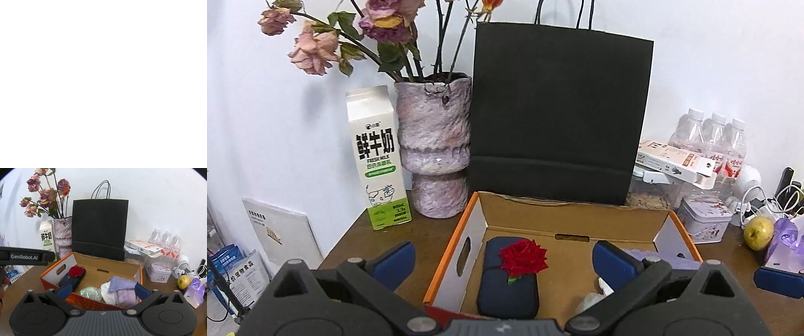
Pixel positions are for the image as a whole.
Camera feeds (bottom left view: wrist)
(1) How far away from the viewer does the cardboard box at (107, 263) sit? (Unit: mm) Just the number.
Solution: 427
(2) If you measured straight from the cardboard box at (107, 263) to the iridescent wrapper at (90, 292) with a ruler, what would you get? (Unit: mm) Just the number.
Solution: 189
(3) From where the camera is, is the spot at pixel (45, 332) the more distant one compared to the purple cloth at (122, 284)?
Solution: no
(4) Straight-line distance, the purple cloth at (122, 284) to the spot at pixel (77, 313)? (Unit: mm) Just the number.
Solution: 249
